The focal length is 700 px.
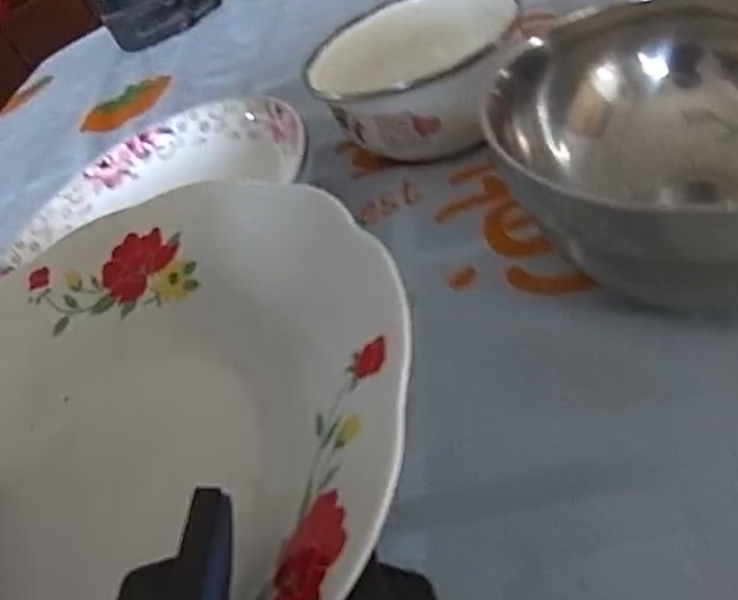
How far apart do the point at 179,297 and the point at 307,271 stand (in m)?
0.046

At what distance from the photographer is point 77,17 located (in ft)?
7.602

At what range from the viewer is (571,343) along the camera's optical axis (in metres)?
0.207

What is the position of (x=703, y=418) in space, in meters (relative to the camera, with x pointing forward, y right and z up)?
(0.172, 0.092, -0.031)

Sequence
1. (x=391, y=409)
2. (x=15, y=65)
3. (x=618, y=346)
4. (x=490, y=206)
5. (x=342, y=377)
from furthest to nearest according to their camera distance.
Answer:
(x=15, y=65) > (x=490, y=206) > (x=618, y=346) > (x=342, y=377) > (x=391, y=409)

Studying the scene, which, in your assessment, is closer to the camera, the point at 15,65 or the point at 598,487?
the point at 598,487

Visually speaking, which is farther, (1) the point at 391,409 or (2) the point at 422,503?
(2) the point at 422,503

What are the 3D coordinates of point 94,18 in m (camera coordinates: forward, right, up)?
(2.340, -1.013, 1.096)

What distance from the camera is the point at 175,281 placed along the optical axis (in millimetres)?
185

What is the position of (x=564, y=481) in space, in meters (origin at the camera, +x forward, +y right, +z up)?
(0.176, 0.053, -0.047)

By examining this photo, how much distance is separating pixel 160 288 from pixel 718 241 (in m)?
0.146

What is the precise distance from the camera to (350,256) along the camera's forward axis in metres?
0.145

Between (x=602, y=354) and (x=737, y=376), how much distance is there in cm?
4.3

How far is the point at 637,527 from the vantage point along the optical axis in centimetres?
15.8

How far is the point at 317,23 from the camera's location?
1.627 feet

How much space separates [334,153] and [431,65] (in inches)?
2.76

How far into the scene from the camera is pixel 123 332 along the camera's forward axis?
0.189 metres

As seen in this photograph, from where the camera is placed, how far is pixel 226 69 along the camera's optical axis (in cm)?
49.8

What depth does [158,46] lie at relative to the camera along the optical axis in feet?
2.092

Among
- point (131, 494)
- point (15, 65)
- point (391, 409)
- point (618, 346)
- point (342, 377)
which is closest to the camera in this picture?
point (391, 409)

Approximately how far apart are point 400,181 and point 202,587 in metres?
0.234

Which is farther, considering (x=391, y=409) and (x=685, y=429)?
(x=685, y=429)
